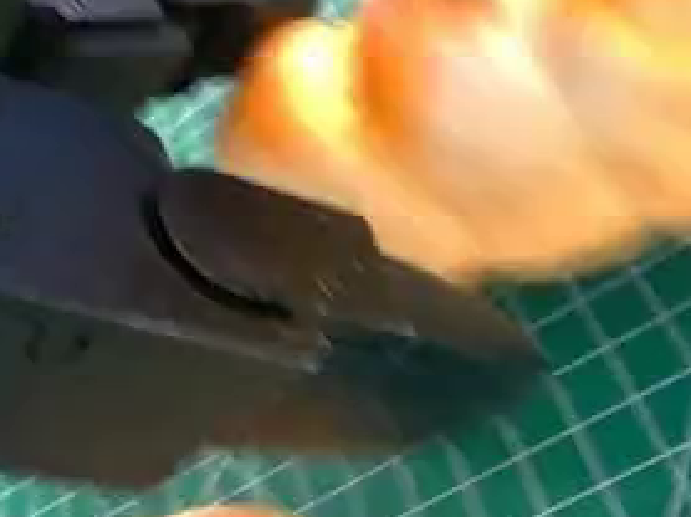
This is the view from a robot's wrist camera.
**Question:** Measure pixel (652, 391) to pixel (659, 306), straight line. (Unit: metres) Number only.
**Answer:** 0.014

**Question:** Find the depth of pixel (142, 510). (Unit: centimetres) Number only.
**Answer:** 20.0

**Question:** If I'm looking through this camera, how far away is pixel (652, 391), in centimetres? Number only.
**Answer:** 15.5

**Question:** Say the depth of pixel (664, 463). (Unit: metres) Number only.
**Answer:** 0.149

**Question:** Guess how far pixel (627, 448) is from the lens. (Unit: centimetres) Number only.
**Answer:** 15.3

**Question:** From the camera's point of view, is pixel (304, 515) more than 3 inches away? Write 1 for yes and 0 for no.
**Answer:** 1

